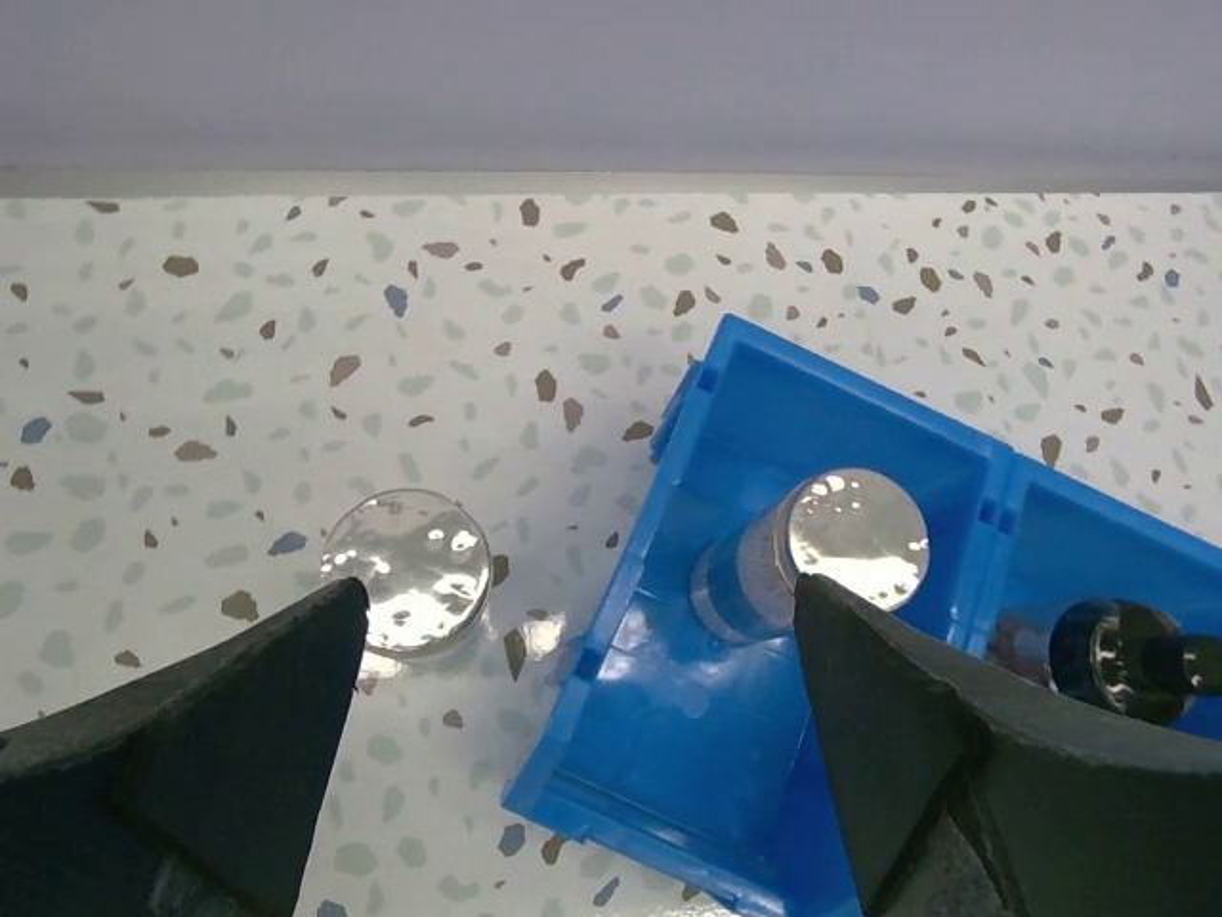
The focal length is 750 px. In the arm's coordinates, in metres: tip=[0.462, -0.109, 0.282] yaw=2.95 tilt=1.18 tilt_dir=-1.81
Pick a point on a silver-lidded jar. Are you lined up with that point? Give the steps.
Silver-lidded jar: at (850, 526)
Where the gripper would land, going straight down: (542, 671)
Offset right in the image ≈ 0.110 m
Offset up in the image ≈ 0.044 m
Image right, in the arm's axes = (cos(yaw), sin(yaw)) = (cos(2.95), sin(2.95)) = (-0.982, 0.190)
Image up, in the arm's axes = (-sin(yaw), cos(yaw)) = (-0.190, -0.982)
Move = offset right · image right + offset up · image up = 0.110 · (-0.982, 0.190) + 0.044 · (-0.190, -0.982) = (-0.116, -0.022) m
Target = tip + move = (0.462, -0.109) + (-0.116, -0.022) = (0.346, -0.131) m
Length of the move = √((-0.116)² + (-0.022)²) = 0.118 m
Lined up (within 0.02 m)? 0.118 ≥ 0.02, so no
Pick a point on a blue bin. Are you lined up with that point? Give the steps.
Blue bin: at (676, 755)
Where the gripper would land, going straight down: (542, 671)
Offset right in the image ≈ 0.071 m
Offset up in the image ≈ -0.042 m
Image right, in the arm's axes = (cos(yaw), sin(yaw)) = (cos(2.95), sin(2.95)) = (-0.982, 0.190)
Image up, in the arm's axes = (-sin(yaw), cos(yaw)) = (-0.190, -0.982)
Move = offset right · image right + offset up · image up = 0.071 · (-0.982, 0.190) + (-0.042) · (-0.190, -0.982) = (-0.062, 0.055) m
Target = tip + move = (0.462, -0.109) + (-0.062, 0.055) = (0.400, -0.054) m
Length of the move = √((-0.062)² + 0.055²) = 0.083 m
Lined up (within 0.02 m)? 0.083 ≥ 0.02, so no
